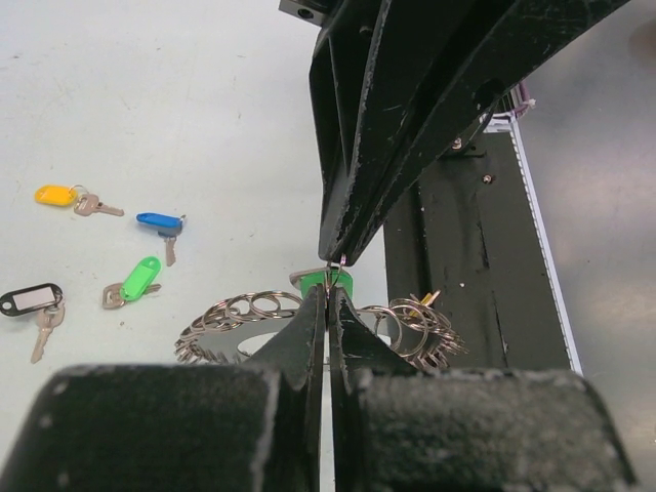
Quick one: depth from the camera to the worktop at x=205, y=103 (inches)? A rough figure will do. Around 19 inches
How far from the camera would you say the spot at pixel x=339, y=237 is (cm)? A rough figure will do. Around 14 centimeters
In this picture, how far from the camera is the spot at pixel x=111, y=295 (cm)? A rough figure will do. Around 38 centimeters
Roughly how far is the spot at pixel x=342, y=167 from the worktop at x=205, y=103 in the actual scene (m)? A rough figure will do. Around 0.41 meters
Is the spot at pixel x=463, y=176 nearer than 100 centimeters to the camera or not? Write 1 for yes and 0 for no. 1
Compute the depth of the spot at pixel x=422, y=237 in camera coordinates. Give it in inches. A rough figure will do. Around 16 inches
